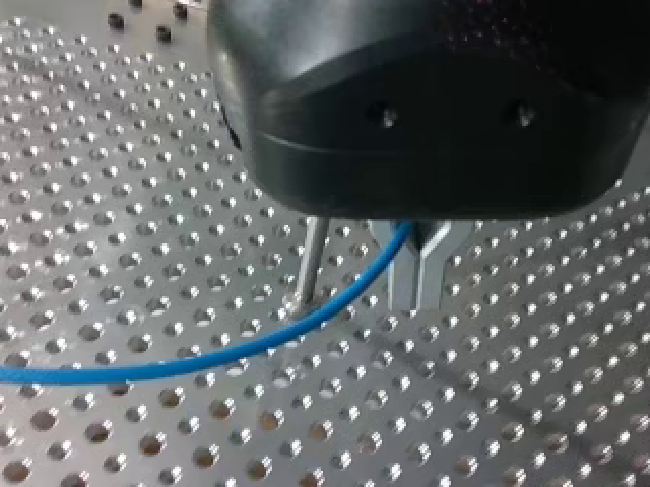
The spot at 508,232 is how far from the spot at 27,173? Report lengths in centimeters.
Roughly 24.8 centimeters.
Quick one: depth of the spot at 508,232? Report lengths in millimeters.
Roughly 337 millimeters.
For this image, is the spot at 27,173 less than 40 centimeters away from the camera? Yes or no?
Yes.
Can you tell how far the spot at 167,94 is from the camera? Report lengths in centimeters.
Roughly 36.6 centimeters.
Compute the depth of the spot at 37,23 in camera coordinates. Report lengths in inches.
Roughly 15.4 inches.
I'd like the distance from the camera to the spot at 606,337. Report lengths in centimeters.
Roughly 29.8 centimeters.
